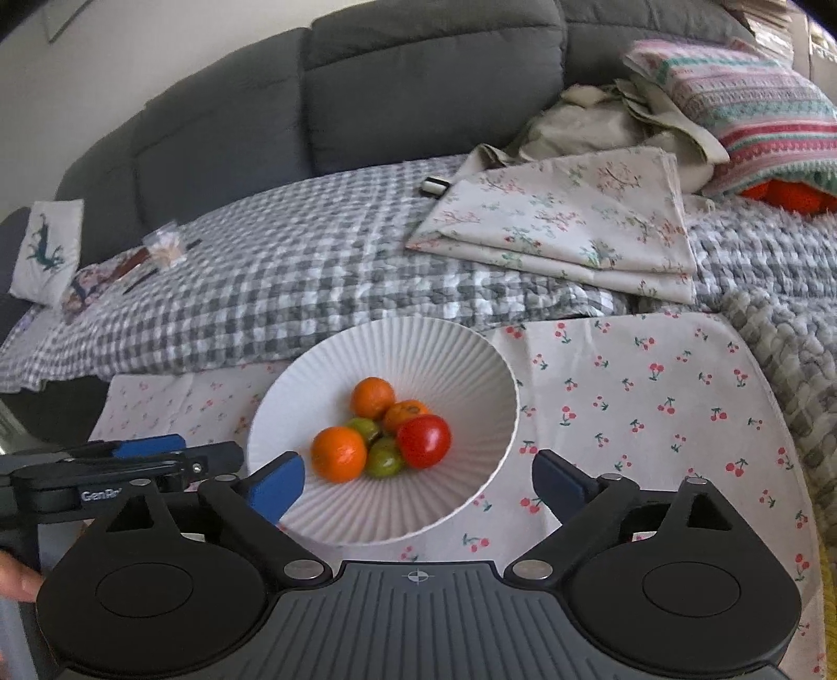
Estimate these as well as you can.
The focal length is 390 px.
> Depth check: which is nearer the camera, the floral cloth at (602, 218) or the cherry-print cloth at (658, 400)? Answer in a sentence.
Looking at the floral cloth at (602, 218) and the cherry-print cloth at (658, 400), what sits nearer the lens is the cherry-print cloth.
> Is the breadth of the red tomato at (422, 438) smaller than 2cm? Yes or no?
no
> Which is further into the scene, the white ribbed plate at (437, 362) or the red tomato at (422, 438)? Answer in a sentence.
Between the white ribbed plate at (437, 362) and the red tomato at (422, 438), the object deeper in the scene is the white ribbed plate.
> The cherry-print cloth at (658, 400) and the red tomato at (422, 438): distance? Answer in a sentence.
The cherry-print cloth at (658, 400) and the red tomato at (422, 438) are 18.7cm apart.
